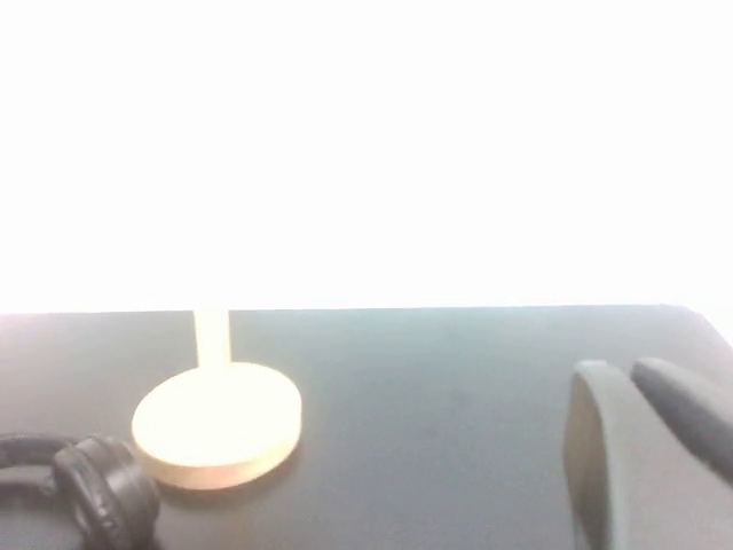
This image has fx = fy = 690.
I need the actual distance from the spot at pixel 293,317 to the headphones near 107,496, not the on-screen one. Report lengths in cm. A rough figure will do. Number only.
31

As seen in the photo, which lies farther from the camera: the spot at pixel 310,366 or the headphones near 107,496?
spot at pixel 310,366

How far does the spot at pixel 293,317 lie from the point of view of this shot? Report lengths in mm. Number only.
671

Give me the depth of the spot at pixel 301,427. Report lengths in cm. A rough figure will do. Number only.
52

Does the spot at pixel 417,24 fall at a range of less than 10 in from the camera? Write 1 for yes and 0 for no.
0

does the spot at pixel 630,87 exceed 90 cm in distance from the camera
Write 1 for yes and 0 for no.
0

